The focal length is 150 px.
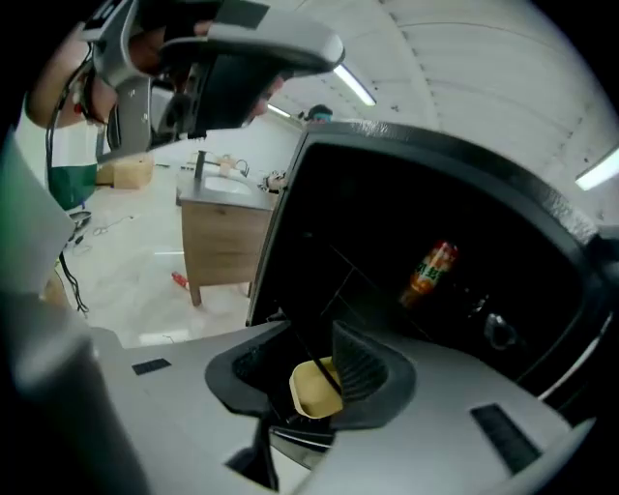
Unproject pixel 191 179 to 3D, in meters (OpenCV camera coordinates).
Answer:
(-0.747, -0.426, 0.707)

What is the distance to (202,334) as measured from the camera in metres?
0.707

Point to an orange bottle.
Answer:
[430,271]

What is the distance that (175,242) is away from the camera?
120.7 cm

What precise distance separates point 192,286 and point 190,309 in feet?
0.736

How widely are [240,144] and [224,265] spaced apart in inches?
222.96

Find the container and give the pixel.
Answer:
(314, 387)

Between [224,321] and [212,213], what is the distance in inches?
28.37

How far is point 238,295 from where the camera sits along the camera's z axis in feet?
3.524

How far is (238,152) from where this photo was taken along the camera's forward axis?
451.8 cm

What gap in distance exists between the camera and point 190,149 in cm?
343.5

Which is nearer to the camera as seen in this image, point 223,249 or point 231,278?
point 223,249

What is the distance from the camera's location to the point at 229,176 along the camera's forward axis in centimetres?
112.9

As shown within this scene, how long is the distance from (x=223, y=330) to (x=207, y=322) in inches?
4.91

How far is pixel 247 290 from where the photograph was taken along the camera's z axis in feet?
3.764

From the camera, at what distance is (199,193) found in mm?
574

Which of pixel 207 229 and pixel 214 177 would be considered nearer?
pixel 207 229

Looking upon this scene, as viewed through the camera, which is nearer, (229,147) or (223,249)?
(223,249)

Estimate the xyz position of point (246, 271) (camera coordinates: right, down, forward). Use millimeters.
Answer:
(-447, 155, 930)
